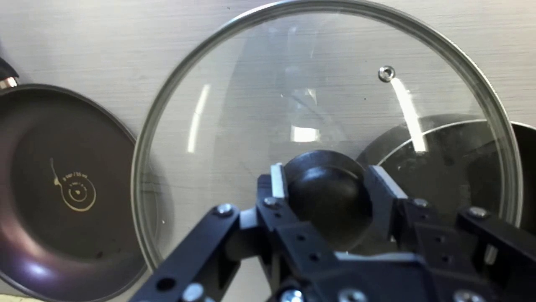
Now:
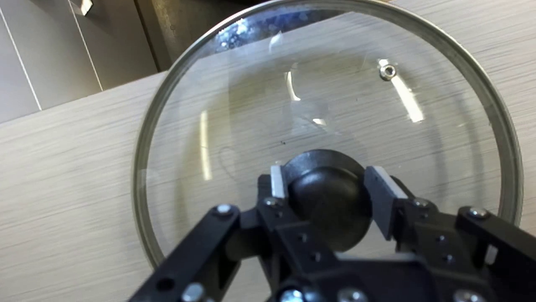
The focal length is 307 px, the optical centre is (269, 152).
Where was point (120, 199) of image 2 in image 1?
[136, 25]
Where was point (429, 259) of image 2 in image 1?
on the gripper
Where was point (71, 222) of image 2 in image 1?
[105, 33]
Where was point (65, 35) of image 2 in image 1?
out of view
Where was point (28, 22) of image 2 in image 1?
out of view
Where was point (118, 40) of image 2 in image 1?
out of view
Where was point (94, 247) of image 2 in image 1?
[114, 52]
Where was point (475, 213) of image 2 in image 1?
on the gripper
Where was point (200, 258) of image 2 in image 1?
on the gripper
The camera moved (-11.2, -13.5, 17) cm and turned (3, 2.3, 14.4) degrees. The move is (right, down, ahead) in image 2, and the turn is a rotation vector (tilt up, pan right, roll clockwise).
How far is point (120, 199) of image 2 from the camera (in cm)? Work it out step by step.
Match in image 1: (136, 25)
Lens distortion: small
Corrected for the turn = (136, 25) rotated by (-3, -2.3, -14.4) degrees = (98, 79)
Shift in y = 79 − 199 = -120 px
Pixels from centre = 79 − 152 = -73 px
Depth = (focal length × move down − pixels from centre × move ahead) ÷ shift = (307 × (-13.5) − (-73) × 17) ÷ (-120) = (-4144.5 − (-1241)) ÷ (-120) = -2903.5 ÷ (-120) = 24.2 cm
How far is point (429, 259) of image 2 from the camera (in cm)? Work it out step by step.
Match in image 1: it moves with the camera, so can't triangulate
Depth by eye ≈ 8.8 cm
